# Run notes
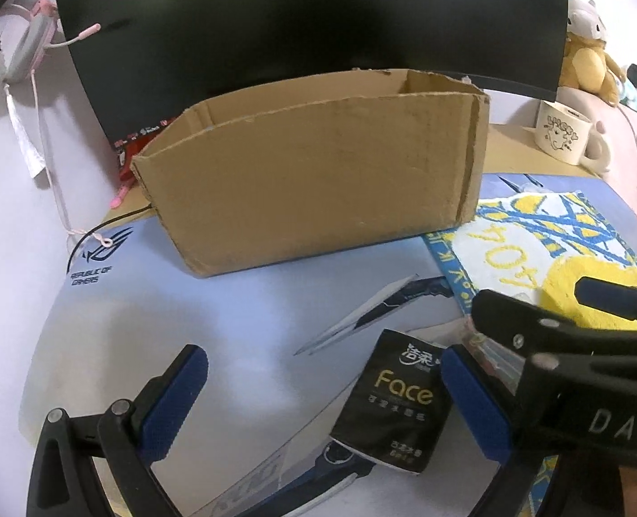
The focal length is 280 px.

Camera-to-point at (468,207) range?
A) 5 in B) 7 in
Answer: B) 7 in
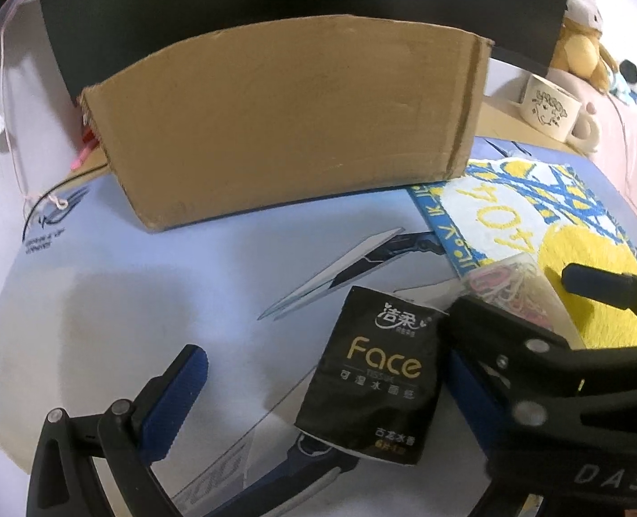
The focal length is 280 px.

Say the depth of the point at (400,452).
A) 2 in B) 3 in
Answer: B) 3 in
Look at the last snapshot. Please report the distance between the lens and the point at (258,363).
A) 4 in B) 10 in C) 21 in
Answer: A) 4 in
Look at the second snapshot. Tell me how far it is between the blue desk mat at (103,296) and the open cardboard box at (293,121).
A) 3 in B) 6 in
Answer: B) 6 in
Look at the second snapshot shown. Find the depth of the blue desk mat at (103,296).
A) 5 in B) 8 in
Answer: A) 5 in
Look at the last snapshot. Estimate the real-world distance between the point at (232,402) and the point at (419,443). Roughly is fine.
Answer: 3 in.
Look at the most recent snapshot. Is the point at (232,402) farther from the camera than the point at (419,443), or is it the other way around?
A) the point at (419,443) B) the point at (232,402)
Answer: B) the point at (232,402)
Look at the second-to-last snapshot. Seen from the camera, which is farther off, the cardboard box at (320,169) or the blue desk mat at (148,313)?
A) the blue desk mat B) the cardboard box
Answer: A) the blue desk mat
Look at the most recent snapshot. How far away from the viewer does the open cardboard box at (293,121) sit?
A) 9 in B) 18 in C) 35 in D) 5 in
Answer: D) 5 in
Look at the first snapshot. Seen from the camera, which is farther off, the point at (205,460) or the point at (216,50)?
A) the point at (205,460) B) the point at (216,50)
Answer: B) the point at (216,50)
